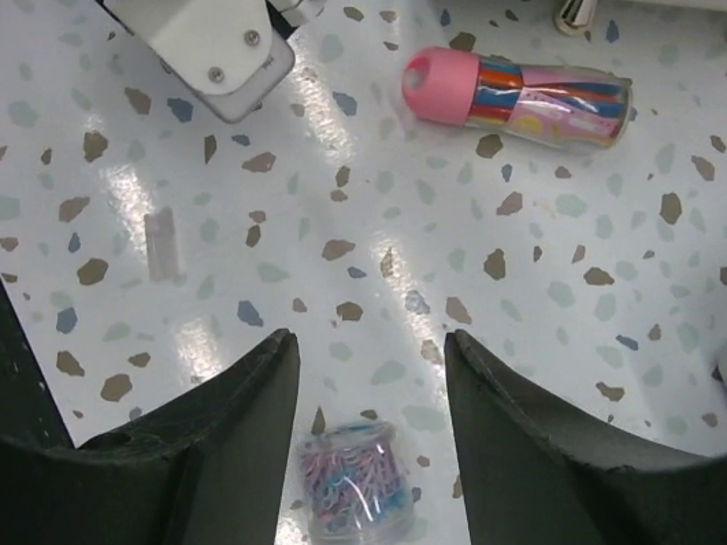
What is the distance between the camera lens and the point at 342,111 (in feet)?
1.14

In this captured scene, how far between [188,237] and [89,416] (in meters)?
0.12

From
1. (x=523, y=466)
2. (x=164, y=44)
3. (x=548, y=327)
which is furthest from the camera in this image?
(x=548, y=327)

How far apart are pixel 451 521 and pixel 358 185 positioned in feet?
0.71

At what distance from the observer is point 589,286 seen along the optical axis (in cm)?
34.6

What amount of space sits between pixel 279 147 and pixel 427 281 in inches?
4.95

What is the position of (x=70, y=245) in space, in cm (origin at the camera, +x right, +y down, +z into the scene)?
(-17.6, -1.6, 32.6)

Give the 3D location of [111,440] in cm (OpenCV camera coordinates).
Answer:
(-3.5, 2.3, 7.5)

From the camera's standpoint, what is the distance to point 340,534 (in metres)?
0.28

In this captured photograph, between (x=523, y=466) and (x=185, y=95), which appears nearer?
(x=523, y=466)

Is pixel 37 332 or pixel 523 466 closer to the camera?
pixel 523 466

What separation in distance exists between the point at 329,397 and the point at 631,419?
0.20 m

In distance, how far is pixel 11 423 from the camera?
312mm

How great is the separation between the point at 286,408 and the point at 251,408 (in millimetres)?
35

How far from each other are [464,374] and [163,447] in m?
0.07

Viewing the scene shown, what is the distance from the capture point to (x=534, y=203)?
0.35m

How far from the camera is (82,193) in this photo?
330mm

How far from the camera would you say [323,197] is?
1.115 feet

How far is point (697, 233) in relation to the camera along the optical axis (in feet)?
1.16

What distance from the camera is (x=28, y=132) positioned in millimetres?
331

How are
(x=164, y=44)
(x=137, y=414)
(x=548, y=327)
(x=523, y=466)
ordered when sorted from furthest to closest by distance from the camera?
(x=548, y=327) > (x=137, y=414) > (x=164, y=44) > (x=523, y=466)

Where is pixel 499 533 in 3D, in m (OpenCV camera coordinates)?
(0.022, 0.042, 0.086)
